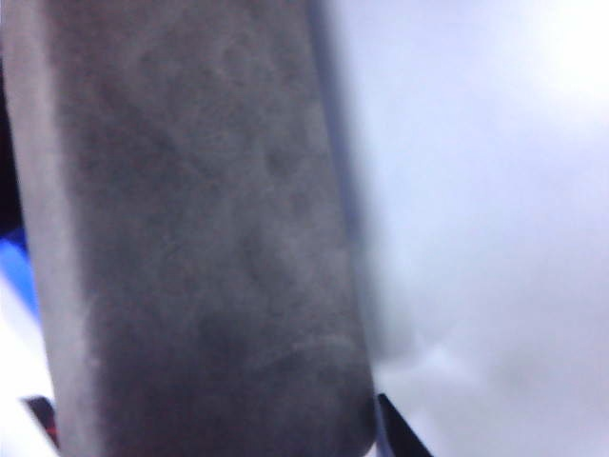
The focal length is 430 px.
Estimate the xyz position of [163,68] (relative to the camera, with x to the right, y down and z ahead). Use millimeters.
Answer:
(-31, -33, 91)

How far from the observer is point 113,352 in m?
0.074

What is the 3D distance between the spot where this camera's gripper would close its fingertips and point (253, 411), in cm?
0.6

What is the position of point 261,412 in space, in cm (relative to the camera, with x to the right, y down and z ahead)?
(-1.0, 3.9, 9.1)

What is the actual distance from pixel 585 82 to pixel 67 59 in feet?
0.364

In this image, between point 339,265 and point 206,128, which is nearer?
point 206,128

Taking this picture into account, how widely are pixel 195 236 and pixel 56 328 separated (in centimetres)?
2.9

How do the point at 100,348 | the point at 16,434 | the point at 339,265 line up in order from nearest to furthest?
the point at 100,348
the point at 339,265
the point at 16,434

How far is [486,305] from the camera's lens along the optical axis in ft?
0.408

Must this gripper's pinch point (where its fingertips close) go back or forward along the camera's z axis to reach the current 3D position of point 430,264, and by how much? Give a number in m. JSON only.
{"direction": "forward", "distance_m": 0.036}

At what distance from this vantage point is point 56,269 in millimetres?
74

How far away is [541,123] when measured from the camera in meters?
0.108

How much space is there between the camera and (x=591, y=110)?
0.336 feet

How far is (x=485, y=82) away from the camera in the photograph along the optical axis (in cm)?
11.4

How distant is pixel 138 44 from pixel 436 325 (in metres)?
0.109

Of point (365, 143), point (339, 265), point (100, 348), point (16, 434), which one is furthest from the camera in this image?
point (16, 434)

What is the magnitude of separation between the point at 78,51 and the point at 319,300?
0.074 meters

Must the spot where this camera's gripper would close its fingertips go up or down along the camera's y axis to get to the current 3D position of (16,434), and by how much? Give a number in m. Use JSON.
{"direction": "down", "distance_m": 0.103}

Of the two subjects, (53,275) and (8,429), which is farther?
(8,429)

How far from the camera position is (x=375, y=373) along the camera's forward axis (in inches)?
5.79

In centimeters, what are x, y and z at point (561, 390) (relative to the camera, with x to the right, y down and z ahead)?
(6.7, 4.4, 11.6)

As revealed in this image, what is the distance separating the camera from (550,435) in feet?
0.391

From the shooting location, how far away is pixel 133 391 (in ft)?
0.246

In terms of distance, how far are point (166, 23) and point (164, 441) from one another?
83 mm

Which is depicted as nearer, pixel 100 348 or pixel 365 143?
pixel 100 348

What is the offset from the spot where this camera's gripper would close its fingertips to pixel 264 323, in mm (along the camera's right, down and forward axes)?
(-1, -16, 1)

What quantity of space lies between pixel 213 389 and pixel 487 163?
89mm
